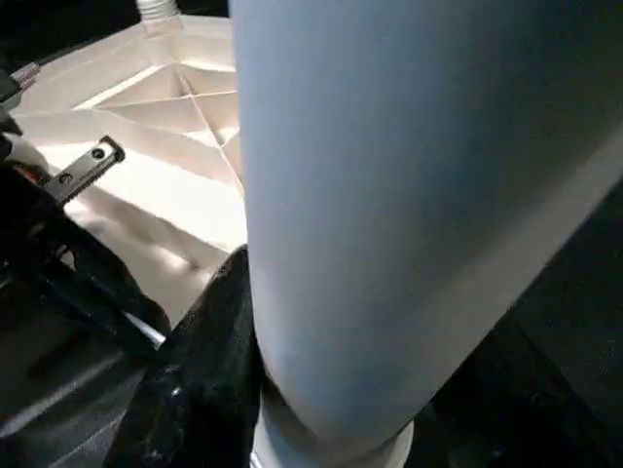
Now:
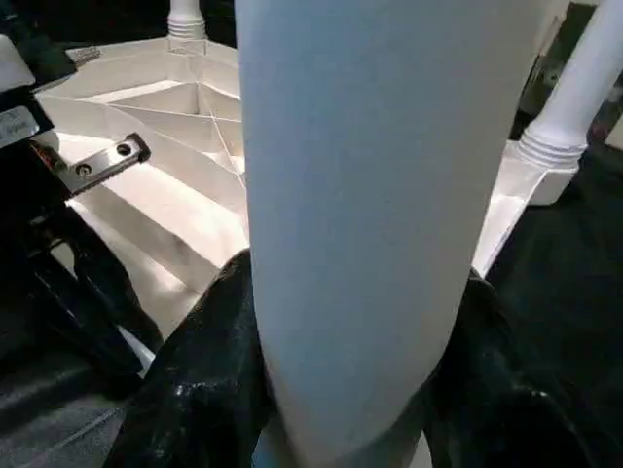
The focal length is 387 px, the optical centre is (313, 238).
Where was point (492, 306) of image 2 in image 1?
on the gripper
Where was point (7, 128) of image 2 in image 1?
out of view
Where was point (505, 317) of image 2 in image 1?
on the gripper
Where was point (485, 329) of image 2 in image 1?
on the gripper
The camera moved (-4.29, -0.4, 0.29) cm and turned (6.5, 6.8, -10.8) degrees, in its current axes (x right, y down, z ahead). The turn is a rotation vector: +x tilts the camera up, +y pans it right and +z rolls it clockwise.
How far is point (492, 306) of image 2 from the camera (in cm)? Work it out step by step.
In image 1: it moves with the camera, so can't triangulate
Depth by eye: about 7.1 cm
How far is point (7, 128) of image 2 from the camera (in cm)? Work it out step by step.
In image 1: out of view, so can't triangulate
Depth by eye: about 15.8 cm
